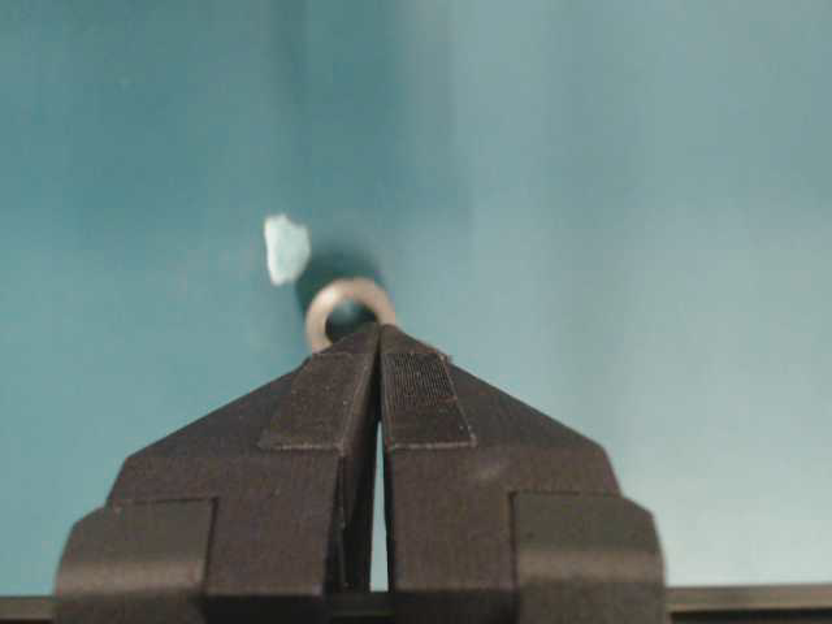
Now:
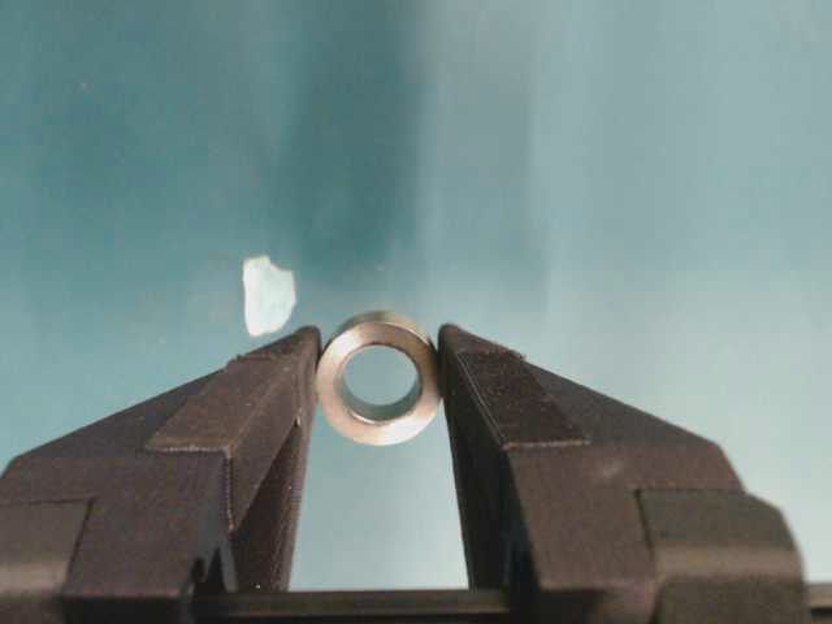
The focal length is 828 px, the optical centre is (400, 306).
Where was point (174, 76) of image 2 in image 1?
[197, 65]
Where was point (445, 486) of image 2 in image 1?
hidden
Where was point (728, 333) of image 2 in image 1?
[690, 263]
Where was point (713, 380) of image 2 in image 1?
[679, 305]
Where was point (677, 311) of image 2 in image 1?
[644, 246]
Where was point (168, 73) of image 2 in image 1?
[191, 64]
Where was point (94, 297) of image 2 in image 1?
[138, 259]
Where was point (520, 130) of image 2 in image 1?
[496, 95]
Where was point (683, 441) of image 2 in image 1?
on the gripper
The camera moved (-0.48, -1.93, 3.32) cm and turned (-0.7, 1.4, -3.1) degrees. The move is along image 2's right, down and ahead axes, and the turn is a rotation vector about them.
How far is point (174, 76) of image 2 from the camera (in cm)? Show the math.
Match in image 1: (197, 65)
Lens distortion: small
With the camera's turn undone = (197, 65) rotated by (0.7, -1.4, 3.1) degrees = (188, 41)
Shift in y = 41 - 76 = -35 px
Pixels from centre = 41 - 306 = -265 px
Depth = (focal length × move down - pixels from centre × move ahead) / shift = (828 × (-1.93) - (-265) × 3.32) / (-35) = (-1598.04 - (-879.8)) / (-35) = -718.24 / (-35) = 20.5 cm
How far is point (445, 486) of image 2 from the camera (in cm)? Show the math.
Match in image 1: hidden, so can't triangulate
Depth ≈ 22.6 cm
